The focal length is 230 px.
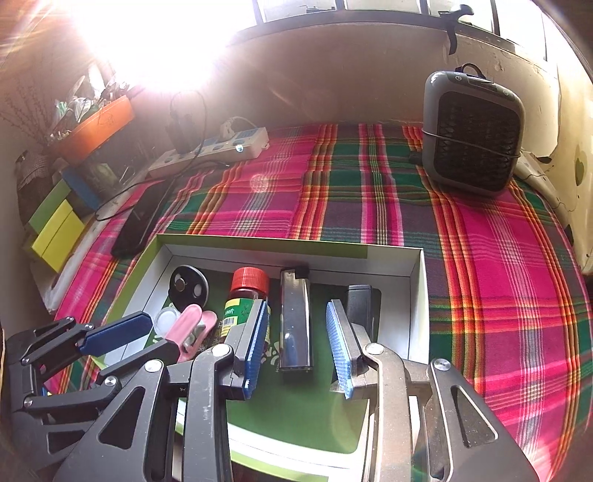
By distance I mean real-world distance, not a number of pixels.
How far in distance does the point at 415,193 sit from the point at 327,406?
21.6cm

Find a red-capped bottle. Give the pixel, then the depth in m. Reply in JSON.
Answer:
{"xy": [246, 294], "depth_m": 0.144}

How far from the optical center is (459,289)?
0.142 meters

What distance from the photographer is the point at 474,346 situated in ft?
0.369

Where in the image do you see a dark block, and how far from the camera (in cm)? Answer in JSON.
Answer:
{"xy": [361, 302], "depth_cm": 12.9}

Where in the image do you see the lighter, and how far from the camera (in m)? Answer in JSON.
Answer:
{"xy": [295, 318], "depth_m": 0.147}

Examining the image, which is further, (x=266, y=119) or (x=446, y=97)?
(x=266, y=119)

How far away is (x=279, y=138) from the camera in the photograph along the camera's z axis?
367mm

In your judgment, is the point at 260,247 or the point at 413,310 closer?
the point at 413,310

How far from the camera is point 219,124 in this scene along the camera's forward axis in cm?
41.0

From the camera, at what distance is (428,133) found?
184mm

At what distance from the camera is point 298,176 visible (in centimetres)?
27.2

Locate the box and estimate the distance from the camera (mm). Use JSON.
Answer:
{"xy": [416, 296], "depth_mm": 133}

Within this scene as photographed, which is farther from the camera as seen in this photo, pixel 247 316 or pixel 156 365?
pixel 247 316

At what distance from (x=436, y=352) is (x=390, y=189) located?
0.563 feet

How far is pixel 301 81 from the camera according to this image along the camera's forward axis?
31.8 centimetres

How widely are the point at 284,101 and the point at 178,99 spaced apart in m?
0.198

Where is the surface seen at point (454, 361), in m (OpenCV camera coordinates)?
(0.108, 0.076, 0.113)

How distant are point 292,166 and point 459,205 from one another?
0.699ft

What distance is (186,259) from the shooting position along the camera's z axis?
0.710 feet

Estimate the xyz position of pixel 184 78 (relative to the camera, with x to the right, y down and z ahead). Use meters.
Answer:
(-0.228, -0.353, 0.334)
